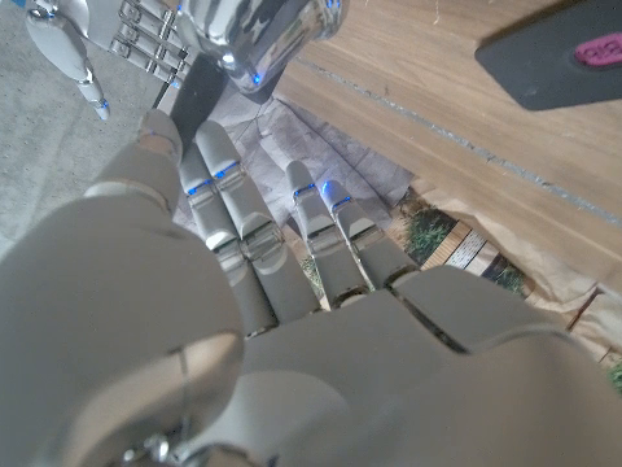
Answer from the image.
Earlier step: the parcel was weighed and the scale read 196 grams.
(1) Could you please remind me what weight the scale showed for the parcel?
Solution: 196 grams
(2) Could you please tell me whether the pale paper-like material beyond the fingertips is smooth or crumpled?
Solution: Crumpled
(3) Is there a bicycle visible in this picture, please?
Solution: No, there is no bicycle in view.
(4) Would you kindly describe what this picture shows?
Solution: A silver robotic hand with small blue lights on its fingers reaches toward a dark object beside a wood-coloured surface, with another metallic hand in the background.
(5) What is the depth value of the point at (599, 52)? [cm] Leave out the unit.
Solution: 15.5
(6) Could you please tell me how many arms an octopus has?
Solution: An octopus has eight arms.
